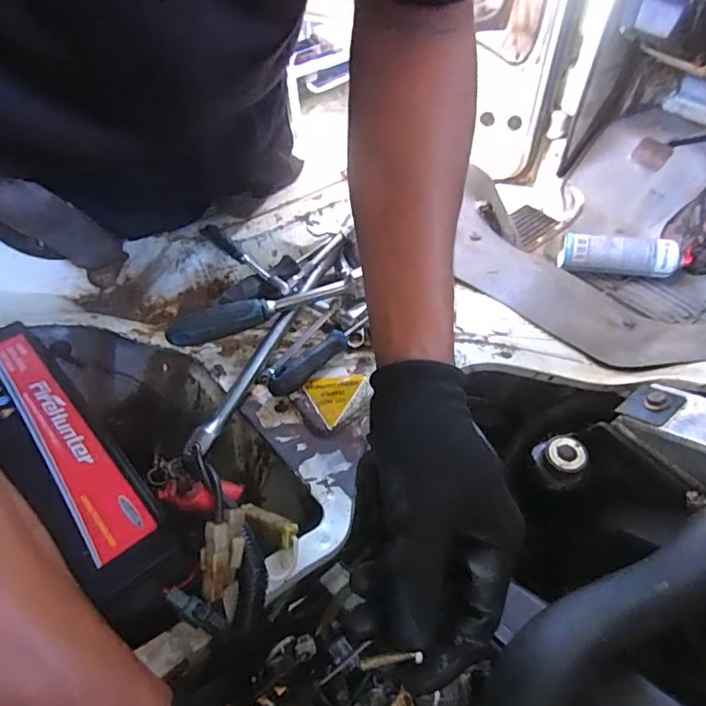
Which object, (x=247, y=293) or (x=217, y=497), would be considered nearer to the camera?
(x=217, y=497)

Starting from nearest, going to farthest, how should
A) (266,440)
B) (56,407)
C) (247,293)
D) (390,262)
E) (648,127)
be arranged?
(390,262) → (56,407) → (266,440) → (247,293) → (648,127)

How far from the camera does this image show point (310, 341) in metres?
0.565

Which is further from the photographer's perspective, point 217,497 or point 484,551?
point 217,497

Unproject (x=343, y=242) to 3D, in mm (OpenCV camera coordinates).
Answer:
(-9, -129, 623)

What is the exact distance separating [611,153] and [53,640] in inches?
47.27

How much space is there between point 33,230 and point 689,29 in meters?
0.942

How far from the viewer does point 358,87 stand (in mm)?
357

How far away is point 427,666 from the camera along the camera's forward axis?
22.4 centimetres

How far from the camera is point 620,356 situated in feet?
1.664

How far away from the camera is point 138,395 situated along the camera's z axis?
1.986ft

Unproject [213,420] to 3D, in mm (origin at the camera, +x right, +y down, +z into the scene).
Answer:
(-130, 67, 478)

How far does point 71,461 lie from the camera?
394 millimetres

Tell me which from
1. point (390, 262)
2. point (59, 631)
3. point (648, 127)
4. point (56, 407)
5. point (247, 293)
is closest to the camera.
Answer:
point (59, 631)

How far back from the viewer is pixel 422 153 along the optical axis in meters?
0.324

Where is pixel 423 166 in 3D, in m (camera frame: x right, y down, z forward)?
(0.045, -0.113, 0.323)

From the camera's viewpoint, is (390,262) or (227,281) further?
(227,281)

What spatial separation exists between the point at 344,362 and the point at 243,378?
0.347ft

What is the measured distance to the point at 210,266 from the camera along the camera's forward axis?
0.619 meters

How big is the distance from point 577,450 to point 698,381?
0.131m

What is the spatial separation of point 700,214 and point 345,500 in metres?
0.869

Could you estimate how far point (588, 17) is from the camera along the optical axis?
95.4cm

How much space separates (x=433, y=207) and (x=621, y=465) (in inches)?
13.02
